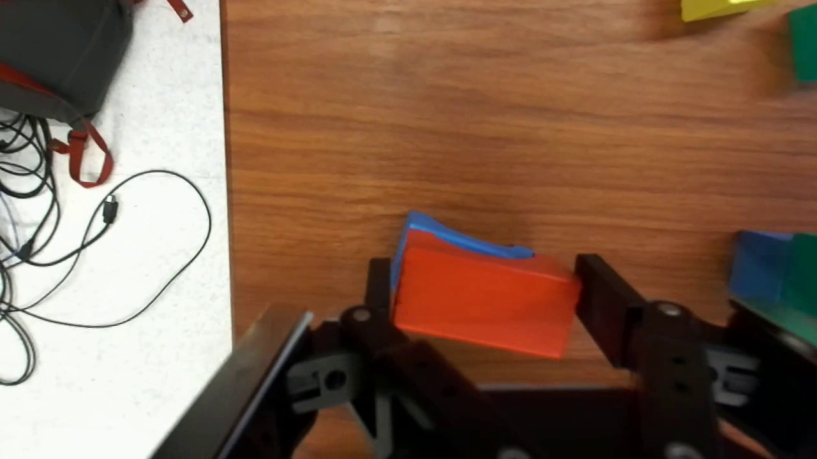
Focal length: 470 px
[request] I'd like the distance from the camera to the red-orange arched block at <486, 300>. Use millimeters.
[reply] Approx. 159 mm
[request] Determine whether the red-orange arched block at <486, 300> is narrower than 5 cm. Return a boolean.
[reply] True
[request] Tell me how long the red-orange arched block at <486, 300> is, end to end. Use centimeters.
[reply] Approx. 6.0 cm
